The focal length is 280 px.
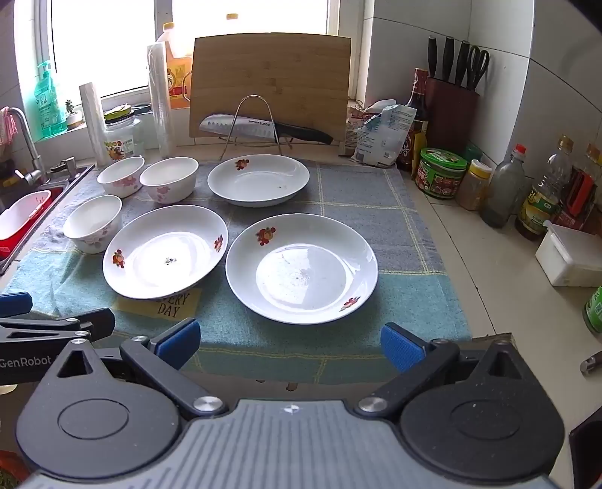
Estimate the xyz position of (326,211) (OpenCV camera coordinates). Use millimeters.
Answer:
(58, -78, 461)

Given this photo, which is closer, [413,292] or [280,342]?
[280,342]

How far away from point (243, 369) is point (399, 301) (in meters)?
0.205

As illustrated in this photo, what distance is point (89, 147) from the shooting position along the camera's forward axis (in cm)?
66.2

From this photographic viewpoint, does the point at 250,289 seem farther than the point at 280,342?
Yes

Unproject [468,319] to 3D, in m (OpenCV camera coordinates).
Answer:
(0.232, 0.080, 0.308)

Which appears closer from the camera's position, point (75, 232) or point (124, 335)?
point (124, 335)

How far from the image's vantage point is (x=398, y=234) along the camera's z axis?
42.3 centimetres

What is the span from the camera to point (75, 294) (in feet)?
1.019

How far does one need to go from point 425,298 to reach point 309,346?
0.166m

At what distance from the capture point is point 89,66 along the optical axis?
603mm

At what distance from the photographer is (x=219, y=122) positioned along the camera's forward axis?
55.9 centimetres

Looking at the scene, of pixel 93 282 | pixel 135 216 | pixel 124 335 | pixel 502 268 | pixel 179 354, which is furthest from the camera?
pixel 135 216

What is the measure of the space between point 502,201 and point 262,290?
1.550ft

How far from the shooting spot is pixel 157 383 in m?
0.061

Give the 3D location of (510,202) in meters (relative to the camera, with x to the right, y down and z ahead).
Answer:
(0.418, -0.107, 0.408)

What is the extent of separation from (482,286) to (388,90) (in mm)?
509

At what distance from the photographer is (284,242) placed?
1.282ft

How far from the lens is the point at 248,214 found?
453 millimetres

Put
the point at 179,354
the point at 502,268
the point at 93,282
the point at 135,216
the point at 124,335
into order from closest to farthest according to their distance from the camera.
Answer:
the point at 179,354, the point at 124,335, the point at 93,282, the point at 502,268, the point at 135,216

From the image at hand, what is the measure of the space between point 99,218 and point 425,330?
0.524m

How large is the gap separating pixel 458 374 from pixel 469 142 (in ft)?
2.191

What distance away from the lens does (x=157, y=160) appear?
62.5cm
